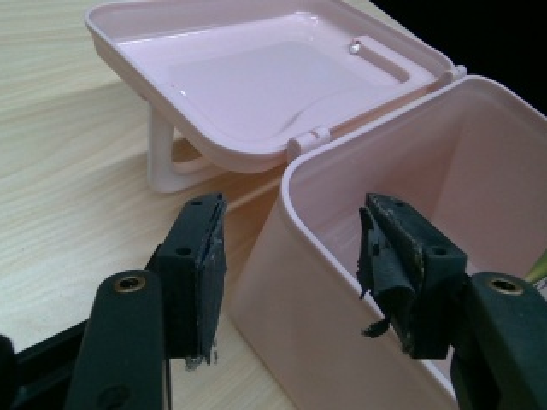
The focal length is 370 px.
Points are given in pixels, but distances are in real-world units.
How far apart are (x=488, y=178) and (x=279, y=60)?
182 mm

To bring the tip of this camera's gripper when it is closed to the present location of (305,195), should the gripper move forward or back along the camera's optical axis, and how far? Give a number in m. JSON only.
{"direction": "forward", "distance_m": 0.073}

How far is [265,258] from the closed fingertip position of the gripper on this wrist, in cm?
6.2

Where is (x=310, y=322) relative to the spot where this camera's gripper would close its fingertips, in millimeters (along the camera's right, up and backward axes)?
(10, -44, -50)

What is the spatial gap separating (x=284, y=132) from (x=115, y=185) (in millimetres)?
148

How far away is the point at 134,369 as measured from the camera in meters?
0.052

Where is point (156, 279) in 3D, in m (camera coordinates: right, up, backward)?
(-0.023, -0.014, -0.071)

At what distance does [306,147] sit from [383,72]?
0.165 m

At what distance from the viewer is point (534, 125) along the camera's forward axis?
254mm

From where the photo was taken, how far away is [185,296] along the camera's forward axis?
0.075 m

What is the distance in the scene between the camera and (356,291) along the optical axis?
0.420 feet

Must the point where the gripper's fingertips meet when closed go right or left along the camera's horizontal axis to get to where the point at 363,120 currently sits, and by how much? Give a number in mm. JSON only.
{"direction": "right", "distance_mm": 43}

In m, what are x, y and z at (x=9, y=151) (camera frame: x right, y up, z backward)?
(-0.190, 0.039, -0.260)

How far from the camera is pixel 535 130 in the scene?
10.02 inches

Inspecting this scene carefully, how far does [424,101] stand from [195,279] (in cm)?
19.3

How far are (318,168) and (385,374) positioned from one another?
90mm

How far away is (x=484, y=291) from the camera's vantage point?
6.7cm

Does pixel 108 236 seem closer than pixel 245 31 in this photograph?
Yes

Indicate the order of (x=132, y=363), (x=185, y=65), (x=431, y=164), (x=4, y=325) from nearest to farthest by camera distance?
(x=132, y=363), (x=4, y=325), (x=185, y=65), (x=431, y=164)

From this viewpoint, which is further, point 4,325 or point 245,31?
point 245,31

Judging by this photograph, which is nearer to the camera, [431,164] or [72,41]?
[431,164]

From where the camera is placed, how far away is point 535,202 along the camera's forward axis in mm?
270

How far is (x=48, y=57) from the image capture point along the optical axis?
0.325 m

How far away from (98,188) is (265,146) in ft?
0.512

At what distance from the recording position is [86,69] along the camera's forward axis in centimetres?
33.1

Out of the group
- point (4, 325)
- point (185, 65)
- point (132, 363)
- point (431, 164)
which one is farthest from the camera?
point (431, 164)

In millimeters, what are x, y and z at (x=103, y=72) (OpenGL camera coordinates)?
(-156, 122, -335)
